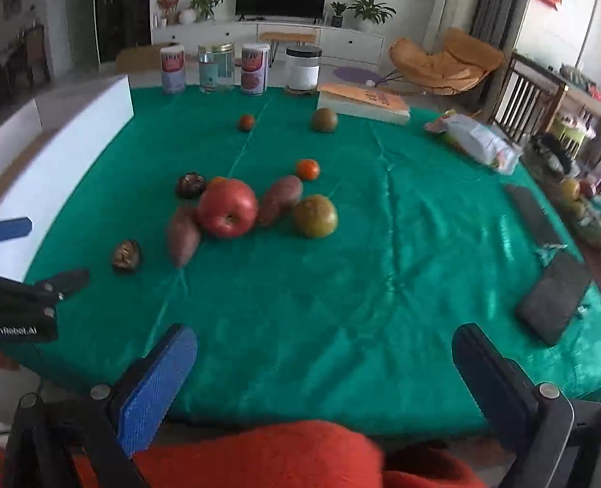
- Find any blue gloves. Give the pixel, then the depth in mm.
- I don't see any blue gloves in this image.
- Estimate the distance from the camera to pixel (110,324). (Unit: mm)
- 266 millimetres
- Give the pixel coordinates of a dark phone.
- (554,296)
- Based on this photo, what's the distance between pixel (164,230) and pixel (510,294), in mm?
- 457 millimetres
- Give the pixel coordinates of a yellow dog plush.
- This image doesn't seem to have a yellow dog plush in it.
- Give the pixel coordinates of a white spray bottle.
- I can't find the white spray bottle in this picture.
- Point to the thick book.
- (364,102)
